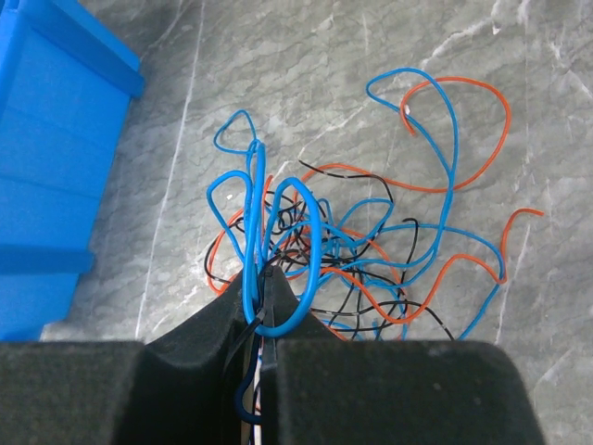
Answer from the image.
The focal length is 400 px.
Query: Compared with the point at (521,327), is the point at (474,364) farther from the camera? (yes/no)
Result: No
Query: Figure out whether the point at (7,388) or the point at (429,289) is nearer the camera. Tell me briefly.
Result: The point at (7,388) is closest.
Query: How far is the point at (31,227) from where the picture was taken? Tell me briefly.
Result: The depth is 237 millimetres.
Query: What's the z-distance of the point at (337,157) from the camera? Tell me briefly.
Result: Roughly 265 millimetres.
Query: Tell me the distance from the viewpoint to the point at (122,60). Tell me briefly.
Result: Roughly 269 millimetres from the viewpoint.
Query: distance from the point at (521,327) to the point at (337,157)? Tell me briefly.
Result: I'd say 147 millimetres.
